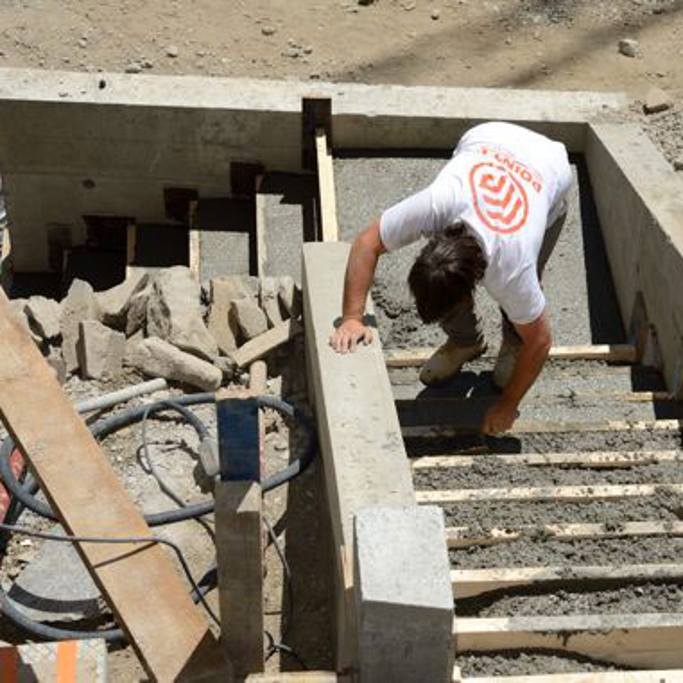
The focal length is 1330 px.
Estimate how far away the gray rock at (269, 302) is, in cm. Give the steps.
Endpoints: (266, 276), (274, 326)
Physical span ≈ 29.6 cm
Span in pixels = √((274 − 266)² + (326 − 276)²) = 51 px
Distance from the camera = focal length × physical span / span in pixels = 1330 × 29.6 / 51 = 771.9 cm
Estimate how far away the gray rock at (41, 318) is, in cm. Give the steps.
Endpoints: (43, 296), (43, 340)
Physical span ≈ 25.4 cm
Span in pixels = 340 − 296 = 44 px
Distance from the camera = focal length × physical span / span in pixels = 1330 × 25.4 / 44 = 767.8 cm
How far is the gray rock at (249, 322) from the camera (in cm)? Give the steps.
Endpoints: (238, 299), (252, 339)
Physical span ≈ 24.4 cm
Span in pixels = √((252 − 238)² + (339 − 299)²) = 42 px
Distance from the camera = focal length × physical span / span in pixels = 1330 × 24.4 / 42 = 772.7 cm
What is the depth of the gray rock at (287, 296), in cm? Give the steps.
Endpoints: (288, 275), (289, 317)
Physical span ≈ 24.3 cm
Span in pixels = √((289 − 288)² + (317 − 275)²) = 42 px
Distance from the camera = focal length × physical span / span in pixels = 1330 × 24.3 / 42 = 769.5 cm
